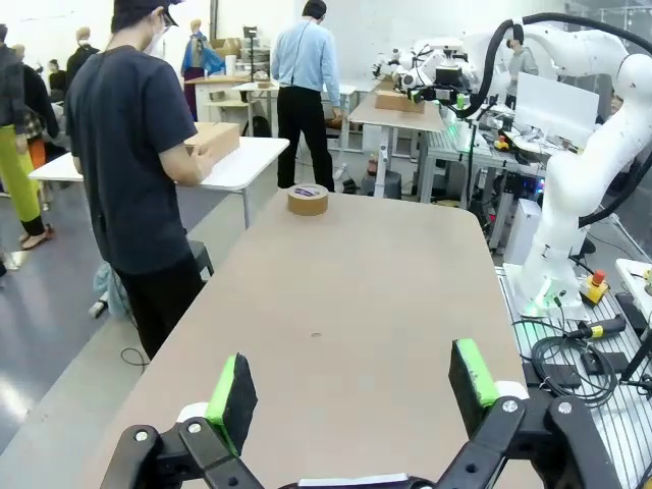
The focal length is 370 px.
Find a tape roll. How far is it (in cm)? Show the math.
Position in the image: (308, 198)
Opposite edges: (287, 199), (327, 199)
Size in the image = 327 - 287 = 40 px
True size ≈ 10.5 cm
Depth = focal length * true size / size in the image = 370 * 10.5 / 40 = 97.1 cm
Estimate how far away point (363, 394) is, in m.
0.50
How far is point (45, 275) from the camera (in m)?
2.09
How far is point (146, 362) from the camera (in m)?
1.58
